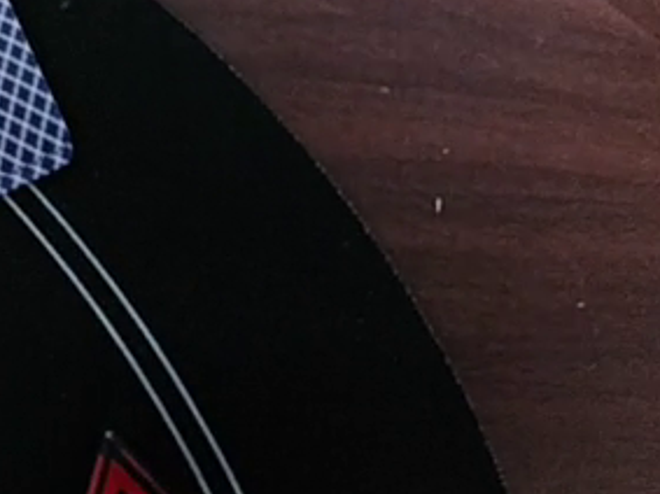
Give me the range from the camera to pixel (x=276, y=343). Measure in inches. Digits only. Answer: 5.6
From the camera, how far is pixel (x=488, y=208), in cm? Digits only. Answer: 16.7
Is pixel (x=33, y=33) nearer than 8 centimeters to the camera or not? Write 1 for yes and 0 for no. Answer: 0
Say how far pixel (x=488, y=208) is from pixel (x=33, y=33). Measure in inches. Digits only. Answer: 4.0
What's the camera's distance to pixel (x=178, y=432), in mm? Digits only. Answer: 133
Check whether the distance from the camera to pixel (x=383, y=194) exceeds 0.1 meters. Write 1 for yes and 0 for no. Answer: 1
